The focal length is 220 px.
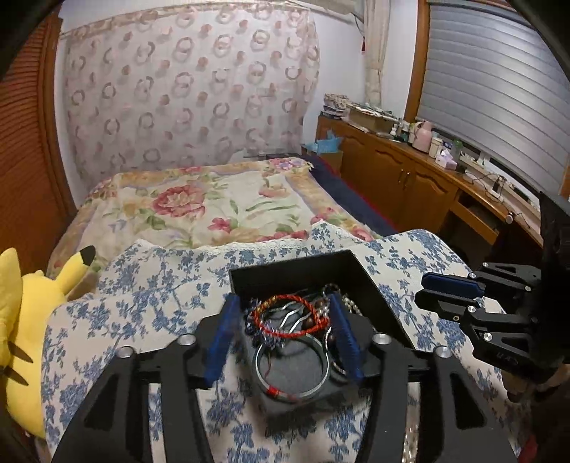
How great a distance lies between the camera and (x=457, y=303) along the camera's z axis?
0.120 metres

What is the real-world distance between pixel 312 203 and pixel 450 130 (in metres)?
1.371

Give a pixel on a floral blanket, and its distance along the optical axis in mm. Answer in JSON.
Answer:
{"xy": [213, 206], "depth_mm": 884}

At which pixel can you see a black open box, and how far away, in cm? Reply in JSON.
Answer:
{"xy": [302, 275], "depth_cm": 22.3}

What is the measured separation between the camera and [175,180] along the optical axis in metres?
1.031

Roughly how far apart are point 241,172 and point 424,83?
1.734m

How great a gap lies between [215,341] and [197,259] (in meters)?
0.571

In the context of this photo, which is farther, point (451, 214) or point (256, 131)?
point (256, 131)

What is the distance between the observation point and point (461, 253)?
1.097m

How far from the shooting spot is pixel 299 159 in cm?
135.6

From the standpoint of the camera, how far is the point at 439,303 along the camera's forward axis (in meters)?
0.130

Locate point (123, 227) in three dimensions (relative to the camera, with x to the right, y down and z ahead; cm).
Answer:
(-63.5, -5.8, 69.4)

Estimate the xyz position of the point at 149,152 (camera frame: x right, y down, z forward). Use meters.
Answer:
(-1.160, -0.767, 1.506)

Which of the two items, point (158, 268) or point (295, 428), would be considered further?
point (158, 268)

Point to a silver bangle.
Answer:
[289, 372]

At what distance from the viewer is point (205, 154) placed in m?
1.763

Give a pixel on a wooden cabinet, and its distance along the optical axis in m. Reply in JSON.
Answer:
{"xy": [412, 176], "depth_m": 1.204}

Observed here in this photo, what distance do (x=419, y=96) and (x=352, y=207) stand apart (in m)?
1.420

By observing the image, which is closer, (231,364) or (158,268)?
(231,364)

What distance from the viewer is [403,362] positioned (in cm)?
6.1

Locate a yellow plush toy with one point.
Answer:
[22, 320]

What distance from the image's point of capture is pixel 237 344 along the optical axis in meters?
0.193

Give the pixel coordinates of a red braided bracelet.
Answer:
[289, 316]
